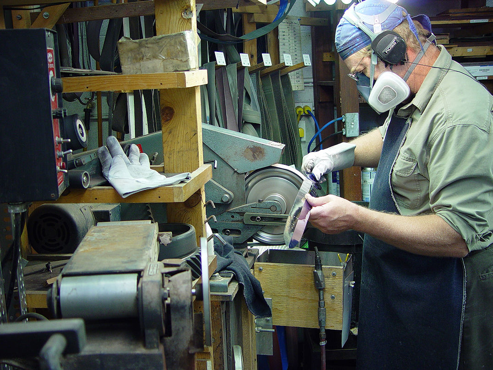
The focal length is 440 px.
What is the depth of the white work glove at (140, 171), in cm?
129.1
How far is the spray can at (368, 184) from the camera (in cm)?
328.1
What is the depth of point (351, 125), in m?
3.193
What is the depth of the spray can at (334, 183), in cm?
403.5
